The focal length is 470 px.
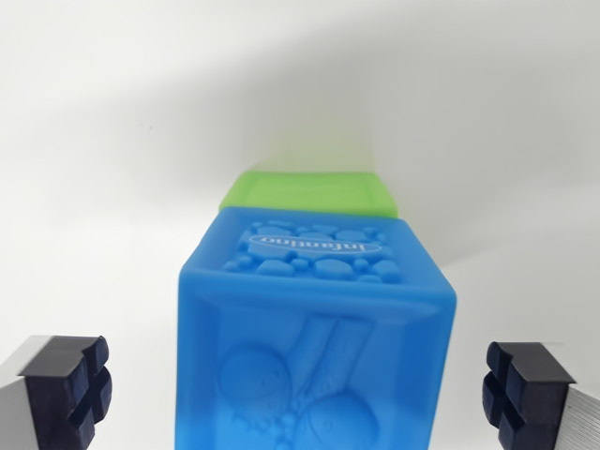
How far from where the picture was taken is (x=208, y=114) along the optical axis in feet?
0.61

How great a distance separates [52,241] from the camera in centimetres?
20.2

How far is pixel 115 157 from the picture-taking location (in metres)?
0.19

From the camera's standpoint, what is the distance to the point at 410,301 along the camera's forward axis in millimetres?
93

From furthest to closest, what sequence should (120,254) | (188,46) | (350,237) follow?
(120,254) > (188,46) > (350,237)

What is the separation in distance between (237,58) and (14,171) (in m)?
0.10

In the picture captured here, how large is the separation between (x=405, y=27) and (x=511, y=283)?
0.376 feet

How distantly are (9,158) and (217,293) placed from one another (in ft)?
0.49

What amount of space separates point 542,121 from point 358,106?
0.235 feet

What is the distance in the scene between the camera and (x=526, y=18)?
175mm

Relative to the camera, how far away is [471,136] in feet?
0.61

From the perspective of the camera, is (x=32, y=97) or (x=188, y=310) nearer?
(x=188, y=310)

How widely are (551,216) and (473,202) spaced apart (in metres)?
0.03

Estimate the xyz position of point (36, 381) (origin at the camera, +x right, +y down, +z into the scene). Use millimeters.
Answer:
(-50, 29, 89)

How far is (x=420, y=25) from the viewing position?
0.18 m

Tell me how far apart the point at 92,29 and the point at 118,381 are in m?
0.15

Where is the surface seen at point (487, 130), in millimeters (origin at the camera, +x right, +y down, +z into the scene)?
(70, -37, 187)

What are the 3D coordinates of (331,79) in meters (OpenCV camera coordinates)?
(0.009, -0.056, 0.182)

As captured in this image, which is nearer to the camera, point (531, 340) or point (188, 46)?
point (188, 46)

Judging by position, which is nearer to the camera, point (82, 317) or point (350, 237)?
point (350, 237)

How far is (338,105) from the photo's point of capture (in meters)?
0.18

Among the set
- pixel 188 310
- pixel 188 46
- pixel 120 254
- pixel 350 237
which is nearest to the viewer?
pixel 188 310

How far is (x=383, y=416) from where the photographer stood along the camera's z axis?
0.333 feet
